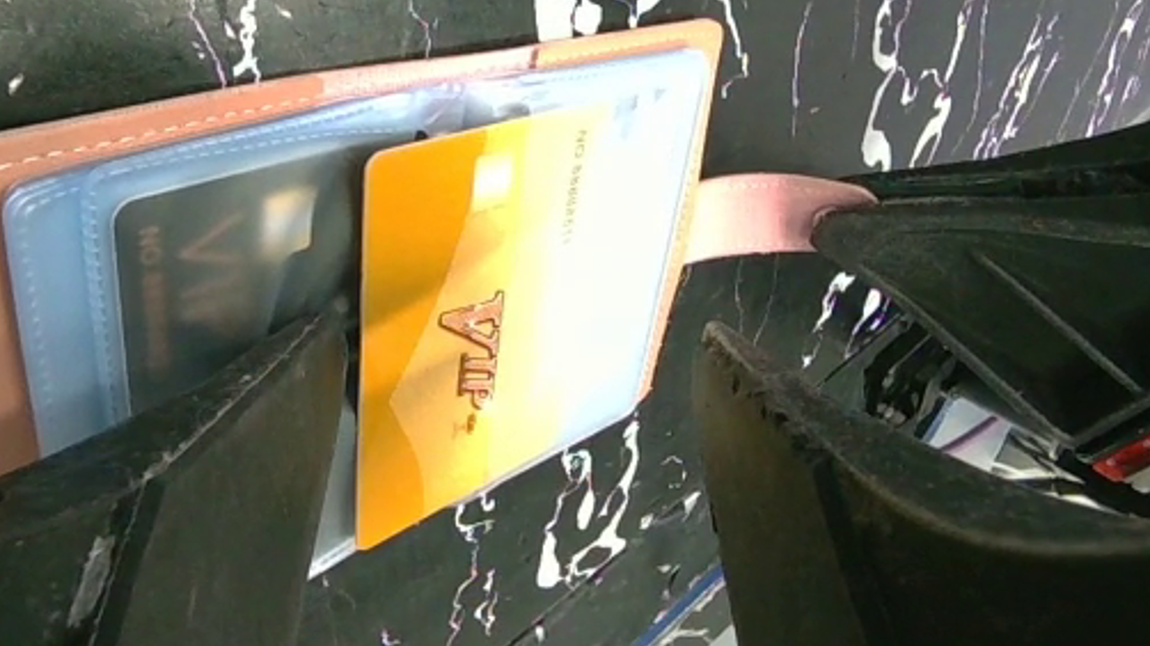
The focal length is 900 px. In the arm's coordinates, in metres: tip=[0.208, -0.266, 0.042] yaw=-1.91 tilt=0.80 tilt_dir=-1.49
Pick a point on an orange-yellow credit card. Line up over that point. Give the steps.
Orange-yellow credit card: pixel (495, 221)
Where the gripper would land: (442, 287)
Error right in the image ≈ 0.013 m
Error up in the image ≈ 0.009 m
Image right, in the arm's axes = (cos(yaw), sin(yaw)) = (cos(-1.91), sin(-1.91)) = (-0.333, -0.943)
Image up, in the arm's axes = (-sin(yaw), cos(yaw)) = (0.943, -0.333)
Move = error right · image right + error up · image up = 0.013 · (-0.333, -0.943) + 0.009 · (0.943, -0.333) = (0.004, -0.015) m
New position = tip + move = (0.208, -0.266) + (0.004, -0.015) = (0.212, -0.281) m
Distance to move = √(0.004² + (-0.015)²) = 0.016 m
Lined up to begin with (within 0.02 m)? 0.016 < 0.02, so yes
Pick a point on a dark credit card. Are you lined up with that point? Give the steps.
Dark credit card: pixel (225, 260)
Where the gripper would land: (442, 287)
Error right in the image ≈ -0.036 m
Error up in the image ≈ 0.022 m
Image right, in the arm's axes = (cos(yaw), sin(yaw)) = (cos(-1.91), sin(-1.91)) = (-0.333, -0.943)
Image up, in the arm's axes = (-sin(yaw), cos(yaw)) = (0.943, -0.333)
Move = error right · image right + error up · image up = -0.036 · (-0.333, -0.943) + 0.022 · (0.943, -0.333) = (0.033, 0.027) m
New position = tip + move = (0.208, -0.266) + (0.033, 0.027) = (0.241, -0.239) m
Distance to move = √(0.033² + 0.027²) = 0.043 m
Lined up (within 0.02 m)? 0.043 ≥ 0.02, so no
